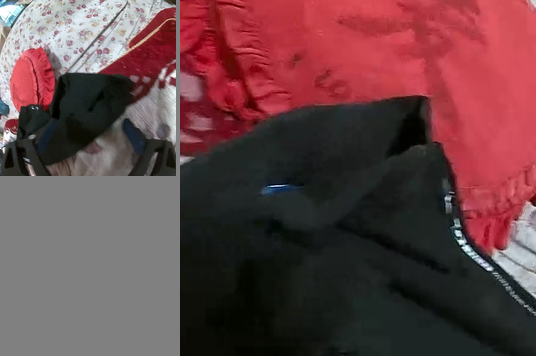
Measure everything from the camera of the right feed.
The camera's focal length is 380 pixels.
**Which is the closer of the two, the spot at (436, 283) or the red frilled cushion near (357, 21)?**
spot at (436, 283)

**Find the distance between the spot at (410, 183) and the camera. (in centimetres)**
22

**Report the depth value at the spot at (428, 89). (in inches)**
11

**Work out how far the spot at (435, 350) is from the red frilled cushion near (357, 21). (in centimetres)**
21

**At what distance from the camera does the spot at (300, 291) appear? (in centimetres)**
13

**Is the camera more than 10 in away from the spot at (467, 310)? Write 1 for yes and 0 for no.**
0

